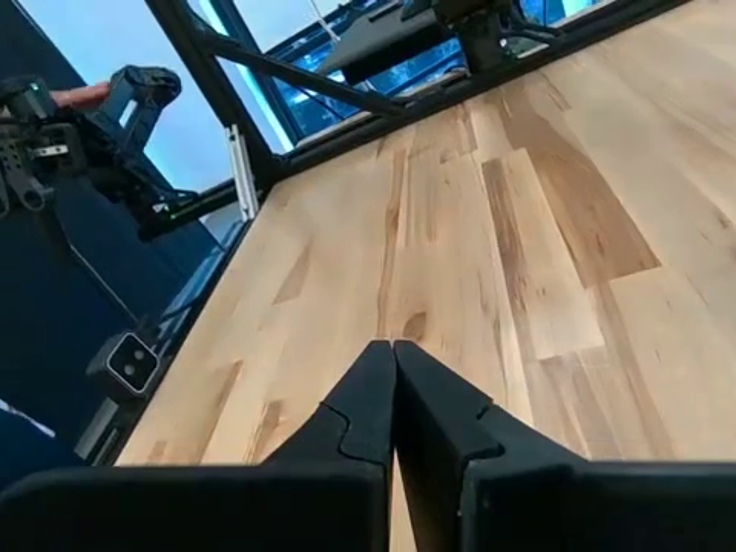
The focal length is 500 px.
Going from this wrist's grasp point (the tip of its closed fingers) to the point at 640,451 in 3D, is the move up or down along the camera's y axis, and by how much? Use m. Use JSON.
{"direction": "down", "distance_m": 0.057}

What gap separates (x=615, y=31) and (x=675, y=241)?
45.6cm

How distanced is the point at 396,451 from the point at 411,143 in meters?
0.60

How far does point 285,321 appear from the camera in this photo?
0.44m

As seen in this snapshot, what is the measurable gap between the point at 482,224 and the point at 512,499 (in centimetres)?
38.5

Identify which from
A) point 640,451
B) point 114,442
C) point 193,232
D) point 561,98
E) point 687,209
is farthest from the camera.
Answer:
point 193,232

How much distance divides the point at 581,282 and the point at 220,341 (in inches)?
12.31

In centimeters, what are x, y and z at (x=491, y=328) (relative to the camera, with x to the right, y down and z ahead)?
(7.7, 3.3, 31.6)

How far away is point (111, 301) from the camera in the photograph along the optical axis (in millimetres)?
2445

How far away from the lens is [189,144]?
3584mm

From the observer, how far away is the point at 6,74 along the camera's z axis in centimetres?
219.9

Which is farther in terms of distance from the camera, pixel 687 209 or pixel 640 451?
pixel 687 209

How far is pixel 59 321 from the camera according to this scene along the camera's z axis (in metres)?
2.16

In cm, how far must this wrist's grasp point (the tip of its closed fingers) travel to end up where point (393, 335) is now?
24.6

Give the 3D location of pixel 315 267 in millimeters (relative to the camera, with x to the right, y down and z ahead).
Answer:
(-53, -8, 493)

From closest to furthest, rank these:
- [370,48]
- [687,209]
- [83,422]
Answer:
1. [687,209]
2. [370,48]
3. [83,422]

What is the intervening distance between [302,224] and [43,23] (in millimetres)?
2702

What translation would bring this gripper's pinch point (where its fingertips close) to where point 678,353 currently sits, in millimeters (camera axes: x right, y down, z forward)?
(144, 19, 136)

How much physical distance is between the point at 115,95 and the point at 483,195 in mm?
640

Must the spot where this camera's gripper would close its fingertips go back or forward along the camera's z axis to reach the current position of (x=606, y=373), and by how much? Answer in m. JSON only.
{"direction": "forward", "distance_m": 0.145}

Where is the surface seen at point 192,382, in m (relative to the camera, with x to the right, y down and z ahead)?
(-0.152, 0.092, 0.425)

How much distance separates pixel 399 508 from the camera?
0.24m

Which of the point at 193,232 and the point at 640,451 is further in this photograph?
the point at 193,232

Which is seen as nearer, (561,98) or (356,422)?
(356,422)

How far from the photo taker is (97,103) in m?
0.77

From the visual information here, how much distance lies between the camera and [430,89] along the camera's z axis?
75.2 centimetres

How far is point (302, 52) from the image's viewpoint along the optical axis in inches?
120.57
